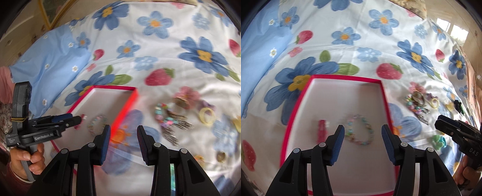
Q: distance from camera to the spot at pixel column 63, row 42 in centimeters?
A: 55.8
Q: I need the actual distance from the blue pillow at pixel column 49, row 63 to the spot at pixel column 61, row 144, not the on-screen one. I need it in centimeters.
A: 69.6
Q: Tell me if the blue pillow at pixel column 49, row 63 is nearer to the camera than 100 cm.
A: yep
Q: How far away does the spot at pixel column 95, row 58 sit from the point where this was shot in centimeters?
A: 60.6
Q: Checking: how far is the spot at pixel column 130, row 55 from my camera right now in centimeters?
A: 45.3
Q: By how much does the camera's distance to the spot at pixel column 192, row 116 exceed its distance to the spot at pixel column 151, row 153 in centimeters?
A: 9.6
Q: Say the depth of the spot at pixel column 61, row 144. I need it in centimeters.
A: 24.0
